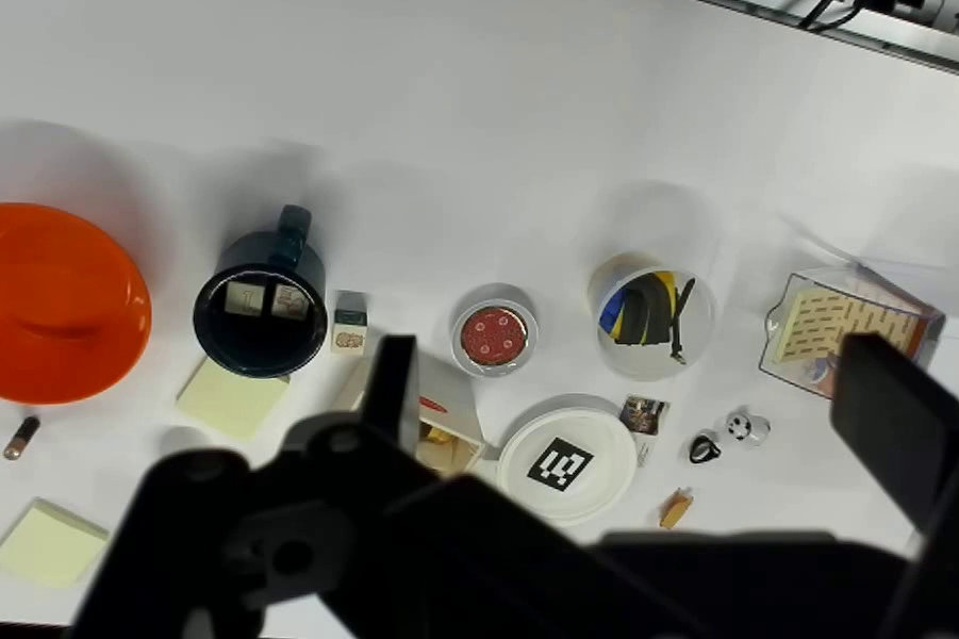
**narrower than 30 millimetres, the red disc at (493, 328)?**
no

**Please compute the straight-line distance between the white lid at (568, 456) and the orange bowl at (30, 299). In millimetres, please.**
about 536 millimetres

**what is distance of the dark mug at (261, 305) to the camera
In millimetres, please.**
about 676 millimetres

